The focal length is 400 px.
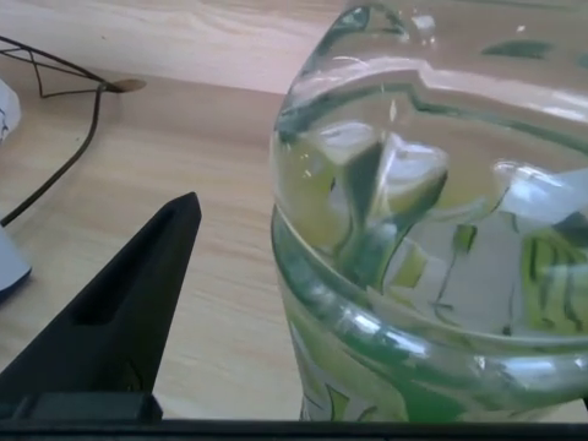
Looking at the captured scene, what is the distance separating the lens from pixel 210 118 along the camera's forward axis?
0.447 meters

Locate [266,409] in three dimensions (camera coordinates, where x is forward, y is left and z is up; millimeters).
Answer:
(199, 13, -93)

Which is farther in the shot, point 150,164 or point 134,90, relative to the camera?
point 134,90

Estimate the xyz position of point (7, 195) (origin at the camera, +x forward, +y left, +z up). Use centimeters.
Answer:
(35.3, 23.6, 2.1)

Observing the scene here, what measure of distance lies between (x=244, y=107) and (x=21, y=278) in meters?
0.281

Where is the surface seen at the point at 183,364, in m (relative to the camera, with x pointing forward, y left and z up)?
(0.222, 0.059, -0.077)

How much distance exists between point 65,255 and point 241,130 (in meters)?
0.202

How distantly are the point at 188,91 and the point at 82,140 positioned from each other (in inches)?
5.55

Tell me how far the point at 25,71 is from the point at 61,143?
0.221 metres

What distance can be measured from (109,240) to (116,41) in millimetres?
359

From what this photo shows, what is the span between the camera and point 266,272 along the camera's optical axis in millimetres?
267

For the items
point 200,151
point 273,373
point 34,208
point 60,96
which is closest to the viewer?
point 273,373

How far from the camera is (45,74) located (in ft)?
1.825

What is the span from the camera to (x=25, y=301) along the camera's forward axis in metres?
0.265

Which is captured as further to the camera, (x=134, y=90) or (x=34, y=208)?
(x=134, y=90)

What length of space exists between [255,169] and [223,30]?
21.0 centimetres

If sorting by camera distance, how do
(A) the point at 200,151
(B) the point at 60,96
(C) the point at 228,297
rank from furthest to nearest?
(B) the point at 60,96
(A) the point at 200,151
(C) the point at 228,297

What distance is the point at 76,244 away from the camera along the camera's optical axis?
303mm

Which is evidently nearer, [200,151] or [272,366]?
[272,366]

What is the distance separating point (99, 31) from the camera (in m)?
0.544

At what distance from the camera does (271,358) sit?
220 mm

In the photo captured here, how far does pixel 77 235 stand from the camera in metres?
0.311

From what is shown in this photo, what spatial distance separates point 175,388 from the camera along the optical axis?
21.1 cm
